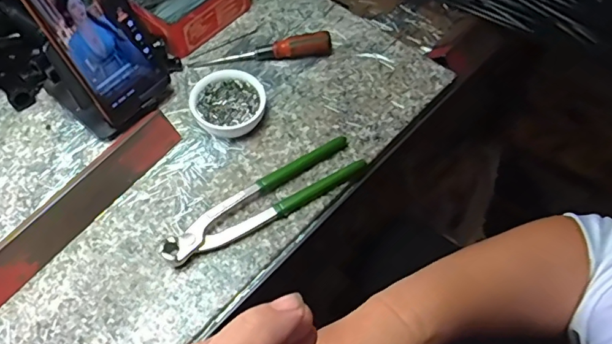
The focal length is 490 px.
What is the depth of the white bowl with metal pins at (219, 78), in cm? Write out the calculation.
Edges: (188, 104), (266, 104)
Physical size parallel to the image plane ≈ 7.7 cm
Size in pixels = 266 - 188 = 78 px
Distance = focal length · physical size / size in pixels = 490 · 7.7 / 78 = 48.4 cm
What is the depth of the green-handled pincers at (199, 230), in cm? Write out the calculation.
Edges: (159, 253), (346, 146)
Physical size parallel to the image plane ≈ 19.3 cm
Size in pixels = √((346 - 159)² + (253 - 146)²) = 215 px
Distance = focal length · physical size / size in pixels = 490 · 19.3 / 215 = 44.0 cm
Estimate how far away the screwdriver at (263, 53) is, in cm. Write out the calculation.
Edges: (188, 65), (331, 50)
Physical size parallel to the image plane ≈ 15.3 cm
Size in pixels = √((331 - 188)² + (65 - 50)²) = 144 px
Distance = focal length · physical size / size in pixels = 490 · 15.3 / 144 = 52.1 cm
